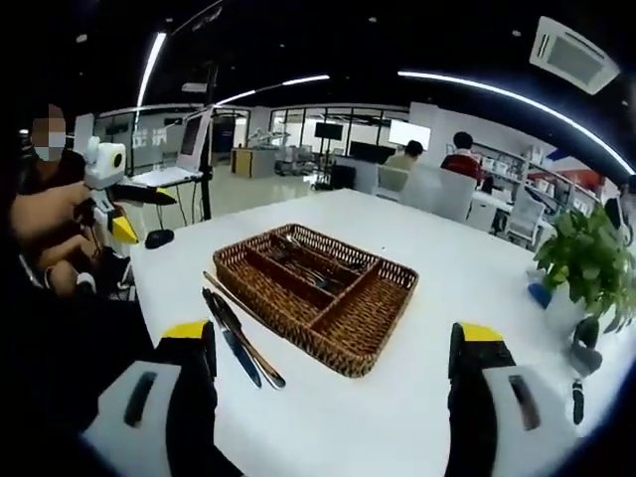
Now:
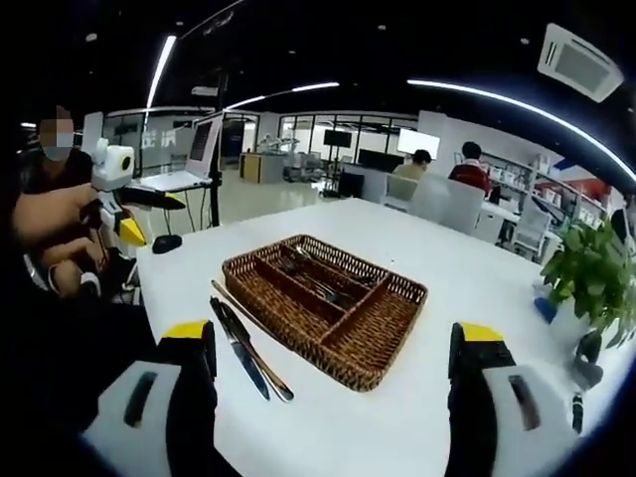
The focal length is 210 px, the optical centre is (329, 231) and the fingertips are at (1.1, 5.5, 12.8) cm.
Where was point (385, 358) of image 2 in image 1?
[376, 343]
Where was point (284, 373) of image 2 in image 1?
[275, 359]
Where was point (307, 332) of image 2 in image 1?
[297, 318]
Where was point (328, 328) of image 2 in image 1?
[318, 313]
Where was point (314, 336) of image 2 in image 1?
[304, 321]
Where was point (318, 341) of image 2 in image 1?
[307, 325]
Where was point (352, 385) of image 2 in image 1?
[343, 370]
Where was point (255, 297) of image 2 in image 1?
[246, 285]
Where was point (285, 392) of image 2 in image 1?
[277, 379]
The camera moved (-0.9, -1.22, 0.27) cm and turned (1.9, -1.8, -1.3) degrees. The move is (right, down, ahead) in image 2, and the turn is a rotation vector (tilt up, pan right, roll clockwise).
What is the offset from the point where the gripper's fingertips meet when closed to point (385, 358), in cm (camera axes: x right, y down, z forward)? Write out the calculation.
In image 1: (376, 343)
Lens distortion: too large to triangulate
Depth ≈ 27.3 cm
Right of the camera ≈ 8.6 cm
Down from the camera ≈ 19.5 cm
From the fingertips = (right, down, depth) − fingertips = (8.6, 19.5, 27.3) − (1.1, 5.5, 12.8) = (7.5, 14.0, 14.5) cm
Between the fingers? no
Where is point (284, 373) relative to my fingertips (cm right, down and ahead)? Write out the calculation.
In image 1: (275, 359)
Lens distortion: too large to triangulate
Depth ≈ 24.0 cm
Right of the camera ≈ -6.2 cm
Down from the camera ≈ 19.8 cm
From the fingertips = (right, down, depth) − fingertips = (-6.2, 19.8, 24.0) − (1.1, 5.5, 12.8) = (-7.3, 14.3, 11.2) cm
Between the fingers? no
